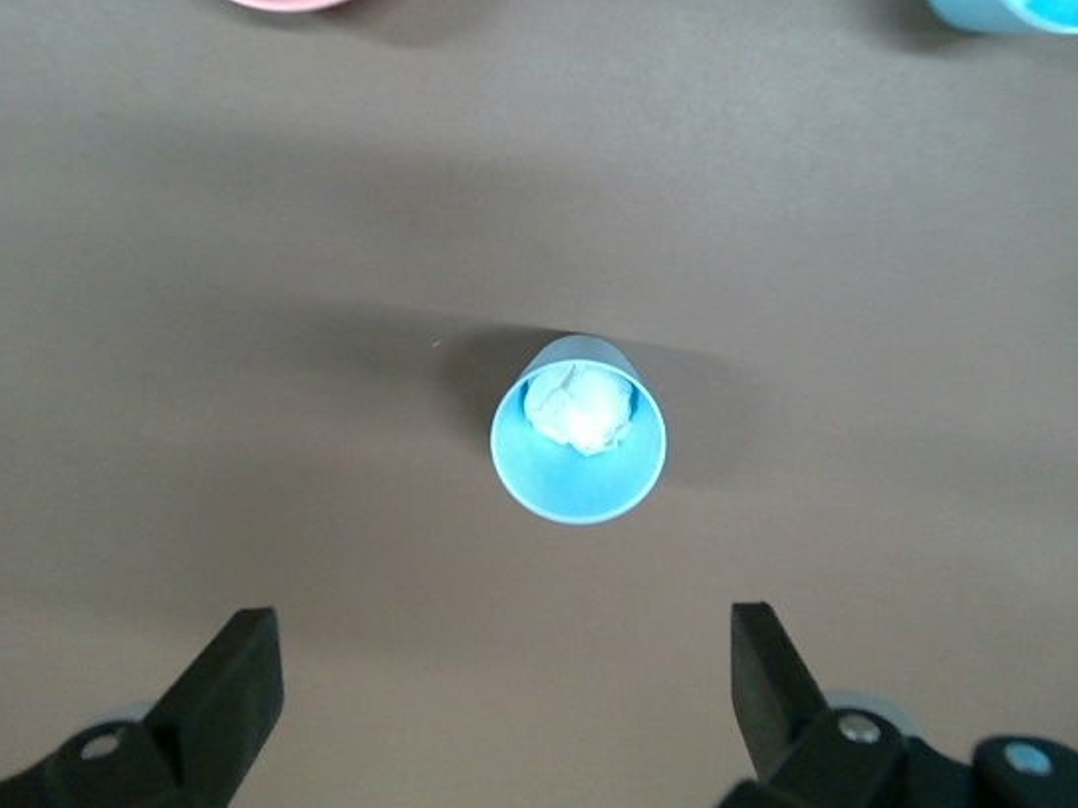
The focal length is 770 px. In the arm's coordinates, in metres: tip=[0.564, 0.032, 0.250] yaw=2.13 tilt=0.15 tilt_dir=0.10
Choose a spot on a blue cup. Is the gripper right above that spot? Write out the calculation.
Blue cup: at (564, 485)
Where the gripper would land: (560, 350)
Gap right in the picture ≈ 0.002 m
Gap up in the picture ≈ -0.063 m
Picture right, in the arm's axes = (cos(yaw), sin(yaw)) = (cos(2.13), sin(2.13)) = (-0.531, 0.848)
Picture up, in the arm's axes = (-sin(yaw), cos(yaw)) = (-0.848, -0.531)
Move = gap right × picture right + gap up × picture up = 0.002 × (-0.531, 0.848) + (-0.063) × (-0.848, -0.531) = (0.052, 0.035) m
Goal = tip + move = (0.564, 0.032) + (0.052, 0.035) = (0.616, 0.067) m
Length of the move = √(0.052² + 0.035²) = 0.063 m
Lined up (within 0.02 m)? 0.063 ≥ 0.02, so no
